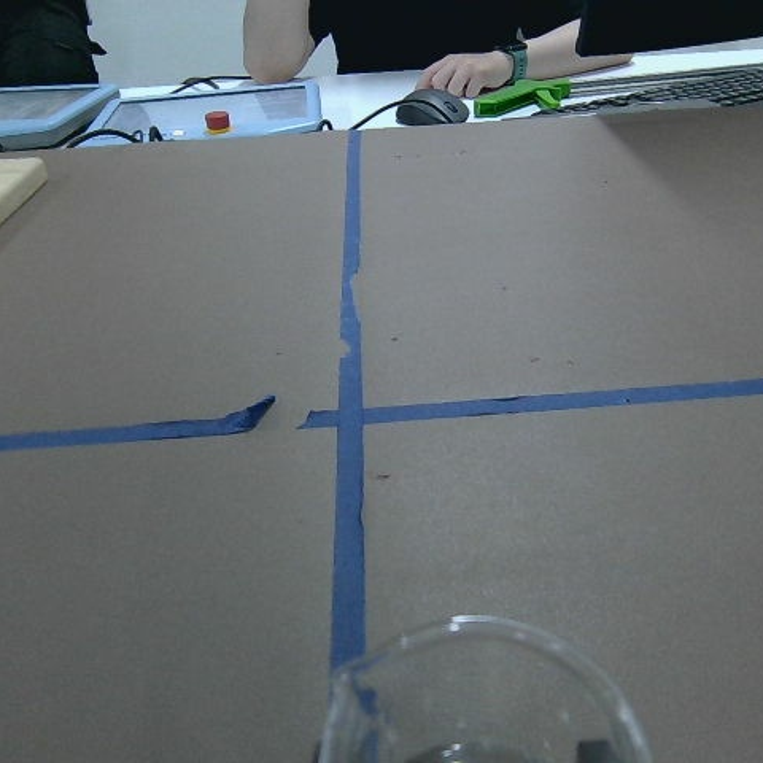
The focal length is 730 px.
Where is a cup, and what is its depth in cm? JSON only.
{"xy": [472, 687], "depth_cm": 19.7}
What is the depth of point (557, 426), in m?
0.291
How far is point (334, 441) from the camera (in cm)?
28.9
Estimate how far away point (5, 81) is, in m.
1.326
